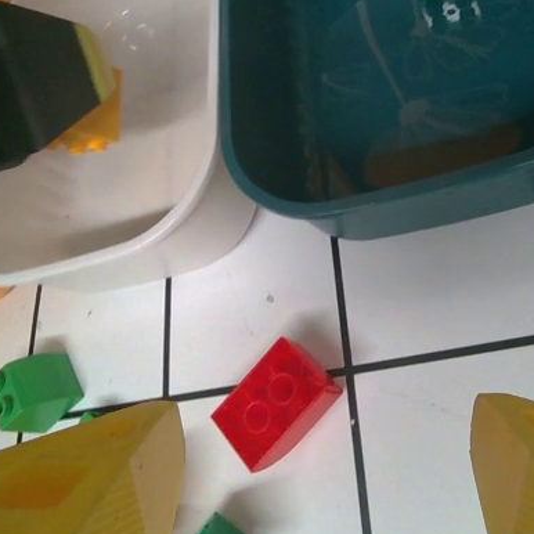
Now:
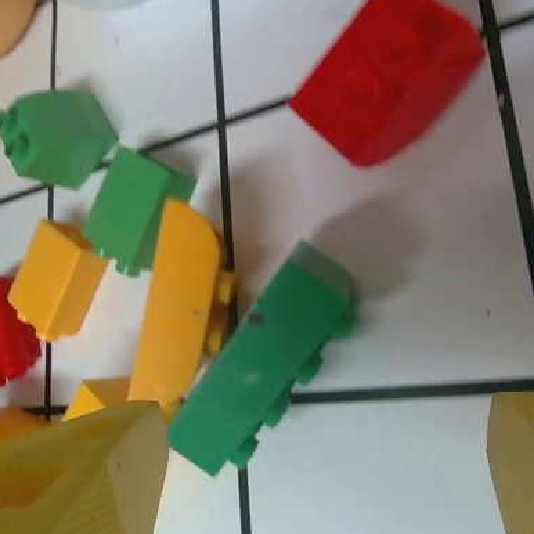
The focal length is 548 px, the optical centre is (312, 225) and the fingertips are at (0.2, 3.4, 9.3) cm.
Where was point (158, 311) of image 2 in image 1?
out of view
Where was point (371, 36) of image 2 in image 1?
[268, 379]
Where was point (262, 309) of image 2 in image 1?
out of view
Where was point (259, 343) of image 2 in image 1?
out of view
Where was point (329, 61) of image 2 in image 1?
[240, 391]
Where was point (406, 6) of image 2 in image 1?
[290, 361]
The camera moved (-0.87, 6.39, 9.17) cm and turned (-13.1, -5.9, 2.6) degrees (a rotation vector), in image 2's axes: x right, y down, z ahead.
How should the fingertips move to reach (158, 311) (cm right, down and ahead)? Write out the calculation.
In image 1: out of view, so can't triangulate
Estimated depth ~ 16.1 cm
Right of the camera = (x - centre x) * depth / focal length = (158 - 312) * 16.1 / 548 = -4.5 cm
Down from the camera = (y - centre y) * depth / focal length = (311 - 225) * 16.1 / 548 = 2.5 cm
From the fingertips = (right, down, depth) - fingertips = (-4.5, 2.5, 16.1) - (0.2, 3.4, 9.3) = (-4.7, -0.9, 6.8) cm
If I closed now, would that point be between the fingertips? no
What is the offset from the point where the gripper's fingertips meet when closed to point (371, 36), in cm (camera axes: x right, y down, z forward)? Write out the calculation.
In image 1: (268, 379)
Lens distortion: small
Without the rotation = (268, 379) rotated by (13.1, 5.9, -2.6) degrees = (329, 250)
Disparity in y = 250 - 36 = 214 px
Pixels from centre = 250 - 225 = 25 px
Depth = (focal length * move down - pixels from centre * move ahead) / disparity = (548 * 6.39 - 25 * 9.17) / 214 = (3501.72 - 229.25) / 214 = 3272.47 / 214 = 15.3 cm
Right of the camera = (x - centre x) * depth / focal length = (371 - 312) * 15.3 / 548 = 1.6 cm
Down from the camera = (y - centre y) * depth / focal length = (36 - 225) * 15.3 / 548 = -5.3 cm
From the fingertips = (right, down, depth) - fingertips = (1.6, -5.3, 15.3) - (0.2, 3.4, 9.3) = (1.4, -8.7, 6.0) cm
If I closed now, would that point be between the fingertips? no
